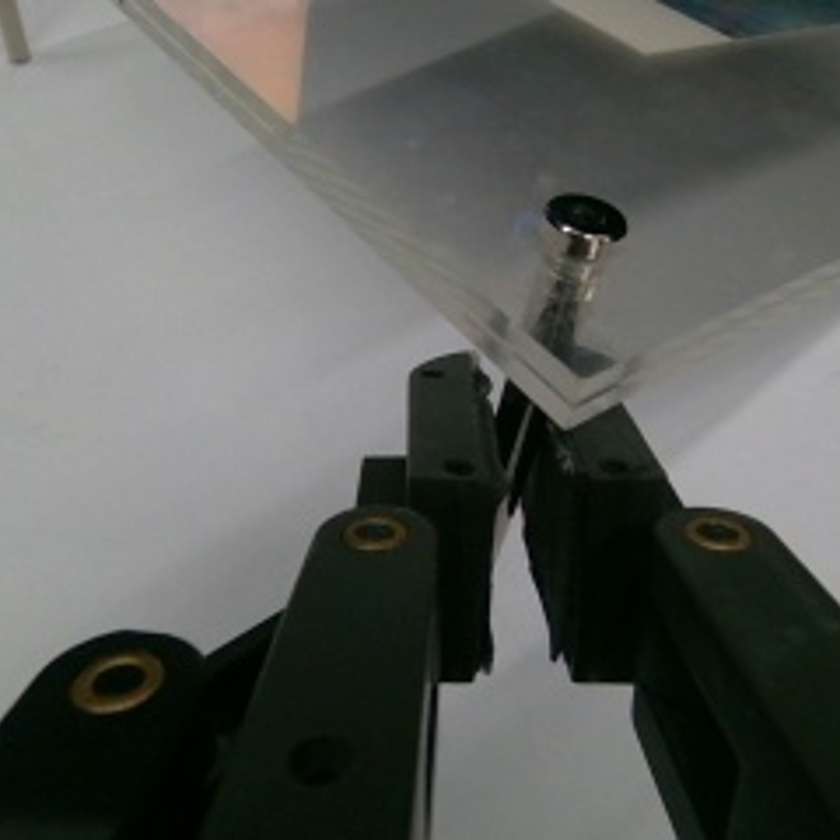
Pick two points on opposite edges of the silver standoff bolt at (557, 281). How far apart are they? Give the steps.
Real size ~ 1.9 cm
Edges: (534, 334), (595, 200)
Size in pixels = sqrt((595 - 534)**2 + (334 - 200)**2) = 147 px
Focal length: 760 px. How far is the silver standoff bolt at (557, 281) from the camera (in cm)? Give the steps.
Depth = focal length * real size / size in pixels = 760 * 1.9 / 147 = 9.8 cm
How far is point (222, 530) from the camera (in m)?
0.154
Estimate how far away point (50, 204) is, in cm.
19.6
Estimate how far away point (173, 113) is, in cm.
22.0
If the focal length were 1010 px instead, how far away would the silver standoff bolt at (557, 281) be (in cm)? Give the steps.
Depth = focal length * real size / size in pixels = 1010 * 1.9 / 147 = 13.1 cm
